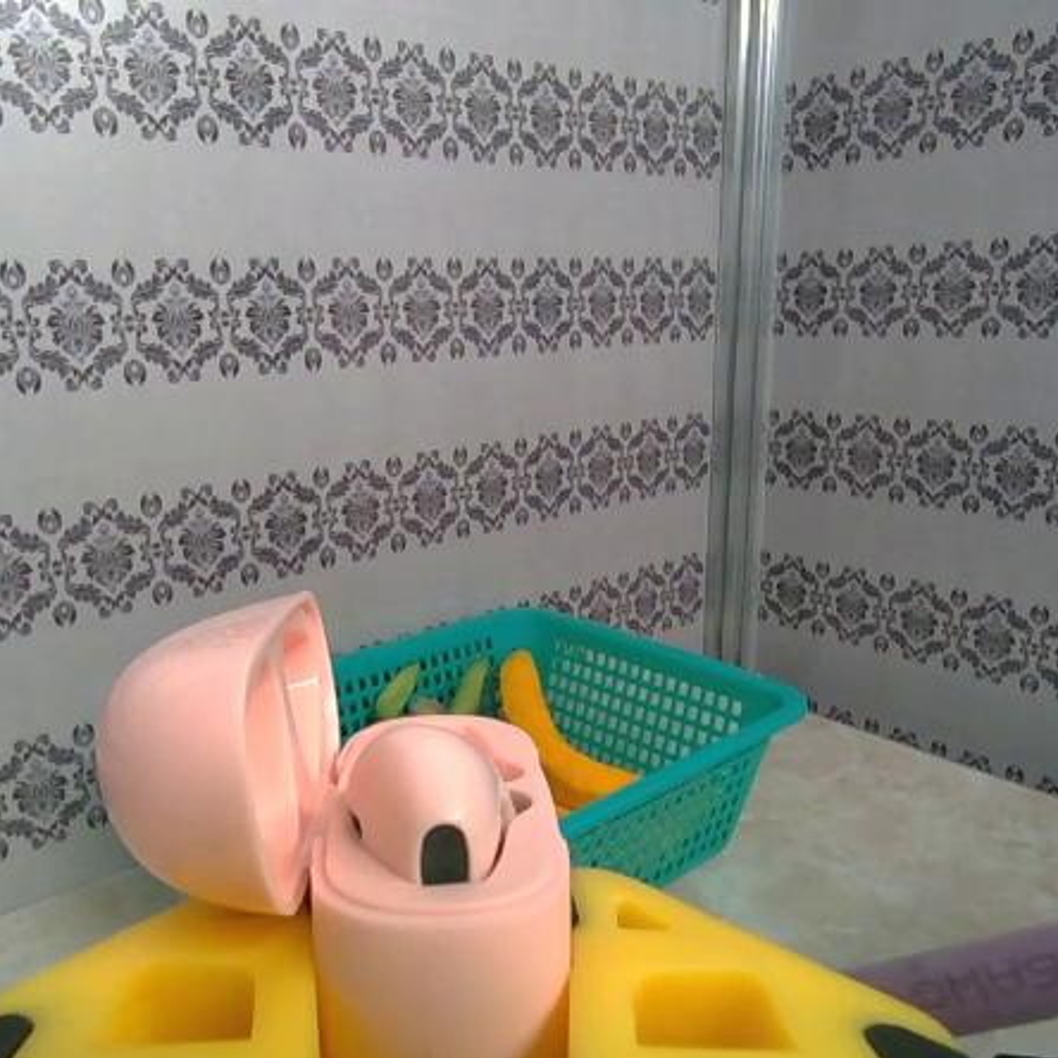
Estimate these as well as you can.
Camera depth of the basket near (654, 708) relative to the pink charging case near (234, 797): farther.
Moving the pale pink earbud over to the pink charging case near (234, 797) requires a horizontal shift in the frame to the left.
Carrying the lid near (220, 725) to the pale pink earbud means a horizontal move to the right in the frame.
the depth move for the basket near (654, 708) to reach the lid, relative to the camera, is closer
